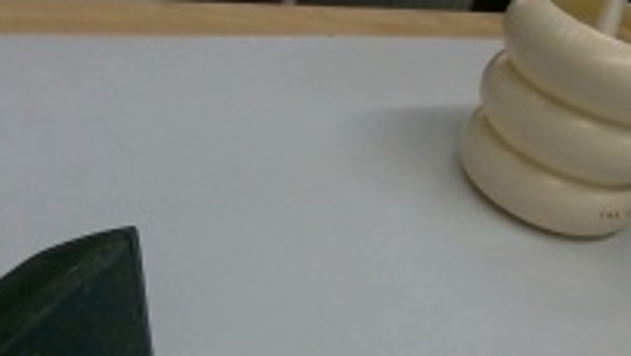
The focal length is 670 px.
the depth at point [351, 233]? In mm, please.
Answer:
290
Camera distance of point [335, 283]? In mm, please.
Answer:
261
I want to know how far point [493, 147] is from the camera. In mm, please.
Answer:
322
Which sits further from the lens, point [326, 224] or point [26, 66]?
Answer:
point [26, 66]
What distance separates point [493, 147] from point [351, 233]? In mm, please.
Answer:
87
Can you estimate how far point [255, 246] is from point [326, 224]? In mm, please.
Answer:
37
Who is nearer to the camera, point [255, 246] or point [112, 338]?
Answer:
point [112, 338]
